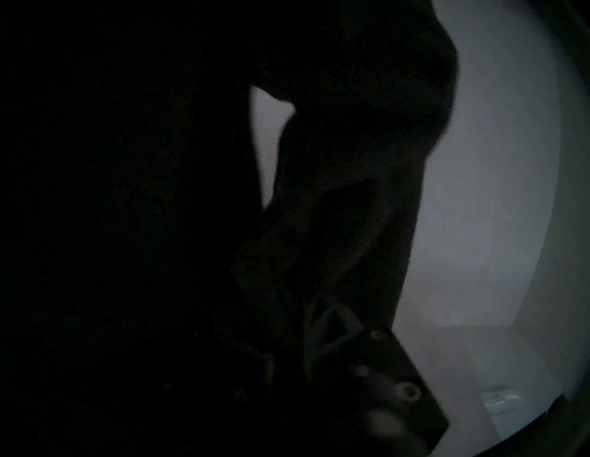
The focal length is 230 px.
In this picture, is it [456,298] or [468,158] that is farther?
[456,298]

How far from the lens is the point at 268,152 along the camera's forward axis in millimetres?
466

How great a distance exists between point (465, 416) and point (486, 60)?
0.68 metres

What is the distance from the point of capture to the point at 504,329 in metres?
0.49

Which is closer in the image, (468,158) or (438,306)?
(468,158)

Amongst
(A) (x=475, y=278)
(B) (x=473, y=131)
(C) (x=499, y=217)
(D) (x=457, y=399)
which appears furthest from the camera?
(A) (x=475, y=278)

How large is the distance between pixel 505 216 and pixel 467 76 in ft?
1.05

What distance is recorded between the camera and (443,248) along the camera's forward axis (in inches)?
18.90

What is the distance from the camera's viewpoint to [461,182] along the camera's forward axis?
0.44 meters

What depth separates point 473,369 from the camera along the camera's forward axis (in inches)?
14.78

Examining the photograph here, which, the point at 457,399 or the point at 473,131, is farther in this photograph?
the point at 473,131

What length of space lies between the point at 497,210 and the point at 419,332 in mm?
338

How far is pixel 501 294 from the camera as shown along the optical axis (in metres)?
0.49

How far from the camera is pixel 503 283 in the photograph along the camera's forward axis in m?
0.48

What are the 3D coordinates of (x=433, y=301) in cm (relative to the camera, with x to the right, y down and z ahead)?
(35.0, 18.7, 51.8)

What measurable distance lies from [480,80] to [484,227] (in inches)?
12.56

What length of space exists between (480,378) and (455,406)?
0.377ft

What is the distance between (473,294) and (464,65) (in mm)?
530

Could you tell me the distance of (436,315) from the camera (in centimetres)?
52.7

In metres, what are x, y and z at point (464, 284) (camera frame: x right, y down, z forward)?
(0.422, 0.143, 0.496)

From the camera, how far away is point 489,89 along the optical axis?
37.1cm

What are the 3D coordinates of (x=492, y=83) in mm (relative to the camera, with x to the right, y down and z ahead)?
(423, -301, 365)

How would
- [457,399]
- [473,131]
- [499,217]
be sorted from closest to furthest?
[457,399]
[473,131]
[499,217]
